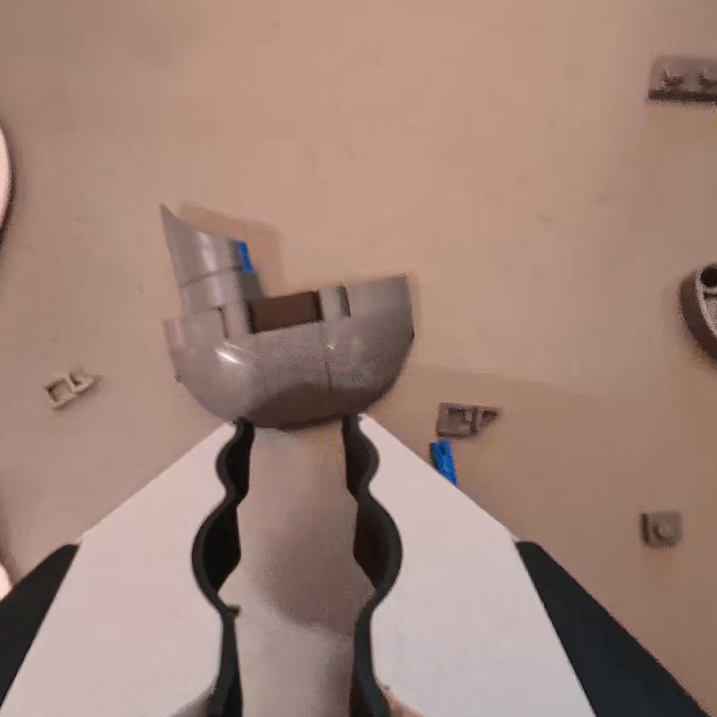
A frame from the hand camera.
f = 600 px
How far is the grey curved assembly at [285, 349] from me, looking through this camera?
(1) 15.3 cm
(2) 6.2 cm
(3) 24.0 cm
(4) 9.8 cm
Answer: (1) 15.3 cm
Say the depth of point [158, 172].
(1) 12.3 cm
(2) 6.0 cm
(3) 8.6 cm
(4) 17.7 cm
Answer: (4) 17.7 cm
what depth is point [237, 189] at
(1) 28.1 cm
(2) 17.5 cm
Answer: (2) 17.5 cm
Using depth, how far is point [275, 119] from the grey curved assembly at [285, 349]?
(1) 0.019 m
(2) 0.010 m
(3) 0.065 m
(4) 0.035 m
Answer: (3) 0.065 m
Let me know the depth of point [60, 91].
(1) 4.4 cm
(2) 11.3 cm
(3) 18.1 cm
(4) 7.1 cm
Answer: (3) 18.1 cm
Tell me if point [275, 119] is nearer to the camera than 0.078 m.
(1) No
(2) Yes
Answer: (1) No
